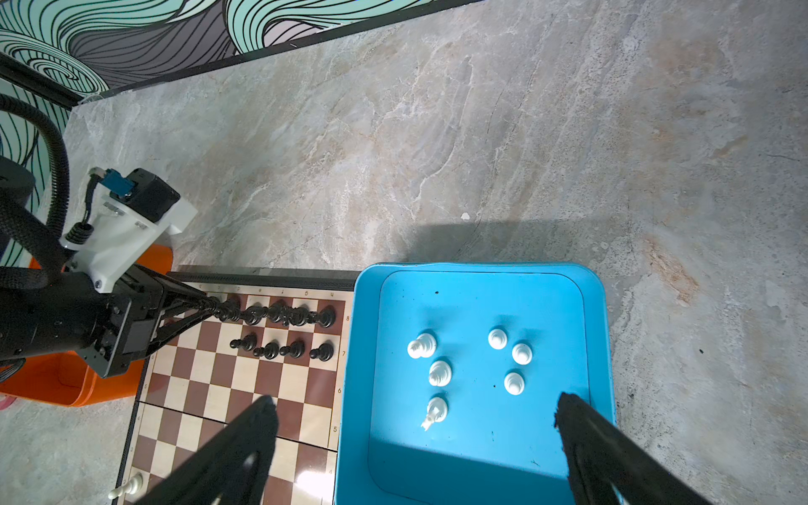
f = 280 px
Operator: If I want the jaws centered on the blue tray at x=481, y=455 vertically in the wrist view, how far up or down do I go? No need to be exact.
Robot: down by 159 millimetres
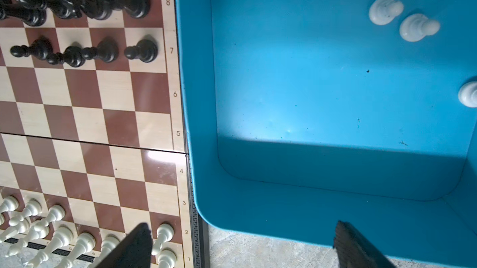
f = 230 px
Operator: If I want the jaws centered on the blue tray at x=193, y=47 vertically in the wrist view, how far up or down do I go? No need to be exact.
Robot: up by 56 millimetres
